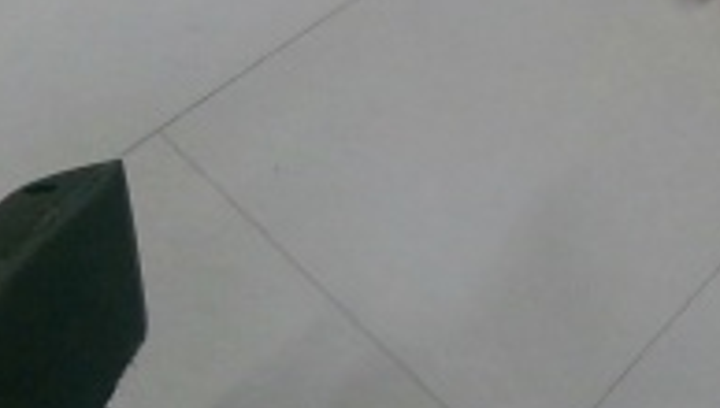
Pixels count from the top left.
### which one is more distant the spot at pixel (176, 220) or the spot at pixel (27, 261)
The spot at pixel (176, 220).

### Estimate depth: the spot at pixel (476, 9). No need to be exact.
18 centimeters.

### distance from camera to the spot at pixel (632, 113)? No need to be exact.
16 centimeters.

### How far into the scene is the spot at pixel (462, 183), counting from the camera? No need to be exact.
15 centimeters.

